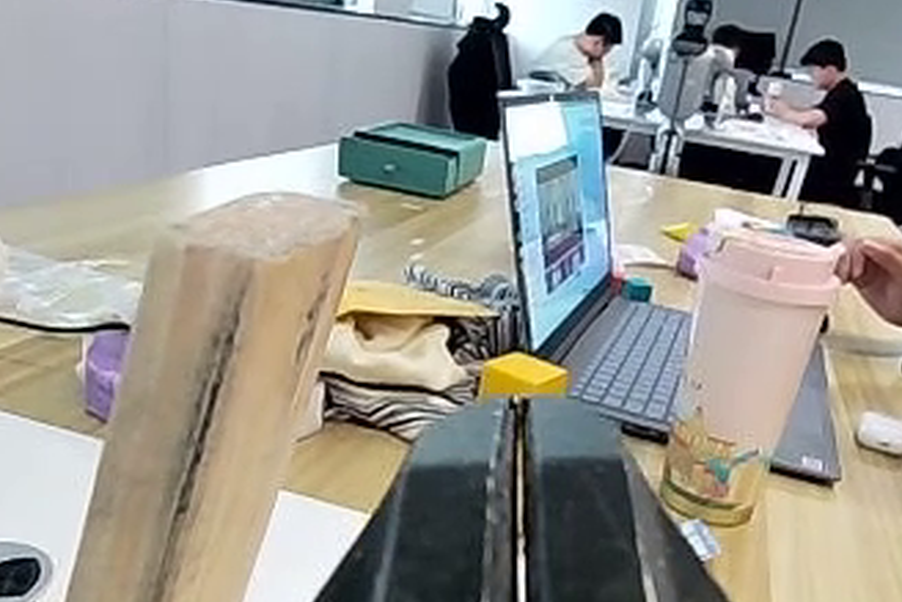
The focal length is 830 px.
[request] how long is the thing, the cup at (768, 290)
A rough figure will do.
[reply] 18 cm
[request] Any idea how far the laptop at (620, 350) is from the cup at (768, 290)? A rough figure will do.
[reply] 28 cm
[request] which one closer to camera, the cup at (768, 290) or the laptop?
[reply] The cup
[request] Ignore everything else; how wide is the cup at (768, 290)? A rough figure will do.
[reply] 7 cm
